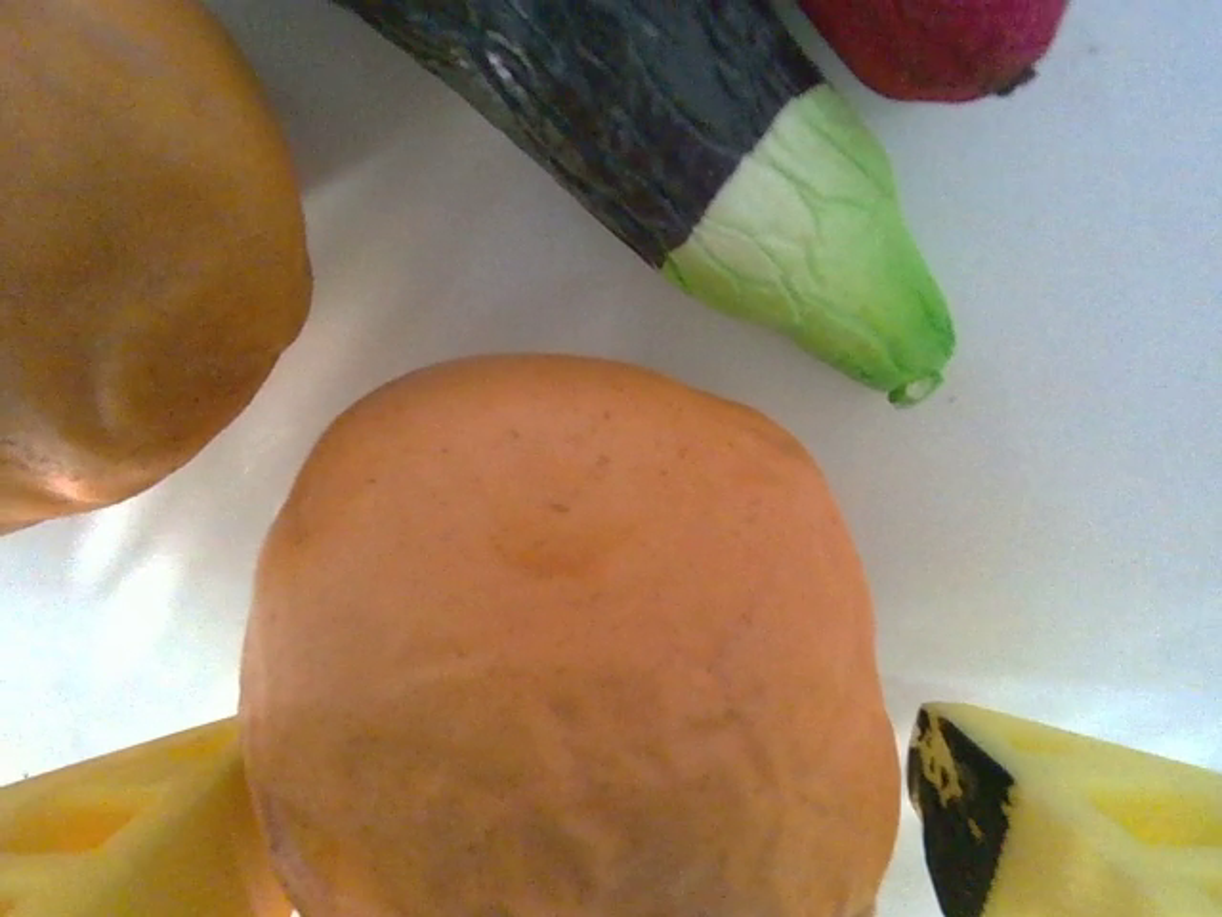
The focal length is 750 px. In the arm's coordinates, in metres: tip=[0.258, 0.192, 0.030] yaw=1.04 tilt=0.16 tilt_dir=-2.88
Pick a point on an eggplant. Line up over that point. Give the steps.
Eggplant: at (611, 96)
Going straight down, the gripper lands at: (626, 661)
Offset right in the picture ≈ 0.002 m
Offset up in the picture ≈ 0.072 m
Picture right, in the arm's axes = (cos(yaw), sin(yaw)) = (cos(1.04), sin(1.04)) = (0.506, 0.862)
Picture up, in the arm's axes = (-sin(yaw), cos(yaw)) = (-0.862, 0.506)
Move = offset right × picture right + offset up × picture up = 0.002 × (0.506, 0.862) + 0.072 × (-0.862, 0.506) = (-0.061, 0.038) m
Target = tip + move = (0.258, 0.192) + (-0.061, 0.038) = (0.197, 0.230) m
Length of the move = √((-0.061)² + 0.038²) = 0.072 m
Lined up before moving (within 0.02 m)? 0.072 ≥ 0.02, so no
